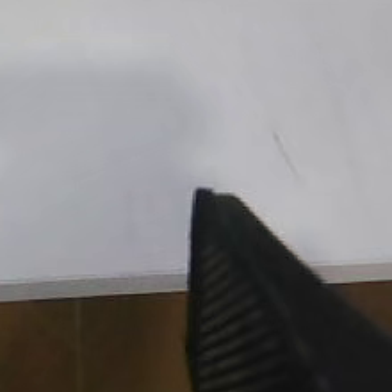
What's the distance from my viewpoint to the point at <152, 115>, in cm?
It's roughly 36.2cm from the lens.
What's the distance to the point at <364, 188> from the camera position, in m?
0.351m.
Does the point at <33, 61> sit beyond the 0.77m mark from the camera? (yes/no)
no
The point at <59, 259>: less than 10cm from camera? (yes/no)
no
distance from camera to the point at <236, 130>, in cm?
I'd say 36.0cm.
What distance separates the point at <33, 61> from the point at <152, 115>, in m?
Looks like 0.059m.
